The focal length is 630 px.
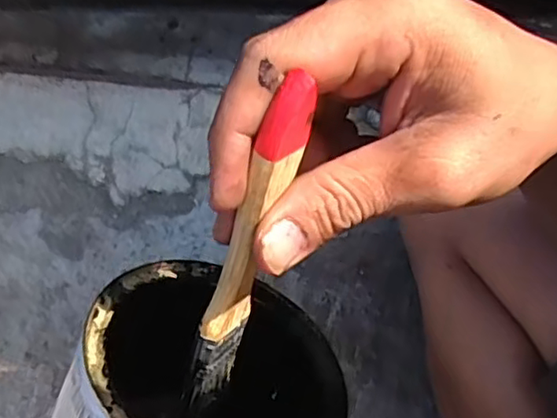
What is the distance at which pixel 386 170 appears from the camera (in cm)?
18.2

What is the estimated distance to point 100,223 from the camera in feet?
1.713

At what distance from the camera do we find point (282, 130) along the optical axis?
167 millimetres

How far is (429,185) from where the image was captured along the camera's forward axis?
17.8 cm

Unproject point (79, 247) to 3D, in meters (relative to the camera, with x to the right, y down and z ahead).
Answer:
(-0.165, 0.032, 0.521)

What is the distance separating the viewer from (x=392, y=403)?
1.592 ft

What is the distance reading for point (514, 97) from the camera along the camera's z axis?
0.584 feet

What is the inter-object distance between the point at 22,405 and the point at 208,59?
0.318 metres

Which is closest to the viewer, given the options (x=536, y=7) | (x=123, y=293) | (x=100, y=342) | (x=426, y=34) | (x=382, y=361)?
(x=426, y=34)

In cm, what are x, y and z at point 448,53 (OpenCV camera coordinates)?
(4.6, -4.2, 16.9)

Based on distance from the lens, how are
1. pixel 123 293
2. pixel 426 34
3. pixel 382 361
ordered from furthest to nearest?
pixel 382 361 > pixel 123 293 > pixel 426 34

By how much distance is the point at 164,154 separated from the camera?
20.41 inches

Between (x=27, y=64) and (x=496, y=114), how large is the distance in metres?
0.449

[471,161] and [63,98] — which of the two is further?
[63,98]

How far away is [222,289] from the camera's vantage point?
0.207m

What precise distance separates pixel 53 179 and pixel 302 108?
1.344ft

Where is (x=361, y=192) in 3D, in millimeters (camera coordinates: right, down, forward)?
(24, -5, 182)

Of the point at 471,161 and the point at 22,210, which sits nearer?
the point at 471,161

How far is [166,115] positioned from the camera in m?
0.517

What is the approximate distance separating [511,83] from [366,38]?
0.148 feet

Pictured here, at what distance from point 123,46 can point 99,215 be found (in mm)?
146

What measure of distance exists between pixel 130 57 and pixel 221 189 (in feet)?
1.282

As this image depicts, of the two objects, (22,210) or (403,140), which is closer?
(403,140)
